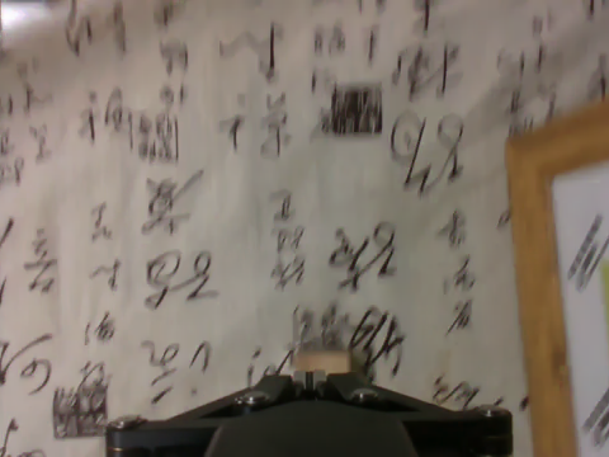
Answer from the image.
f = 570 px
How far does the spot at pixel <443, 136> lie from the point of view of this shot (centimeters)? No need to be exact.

roughly 34 centimeters

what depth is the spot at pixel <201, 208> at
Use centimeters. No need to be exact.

roughly 34 centimeters

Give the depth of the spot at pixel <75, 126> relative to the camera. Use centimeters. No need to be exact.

roughly 35 centimeters

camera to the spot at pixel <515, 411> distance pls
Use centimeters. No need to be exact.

roughly 33 centimeters

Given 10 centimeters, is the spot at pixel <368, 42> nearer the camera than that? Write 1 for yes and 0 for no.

0

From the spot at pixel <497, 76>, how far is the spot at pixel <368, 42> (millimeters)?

roughly 80 millimeters

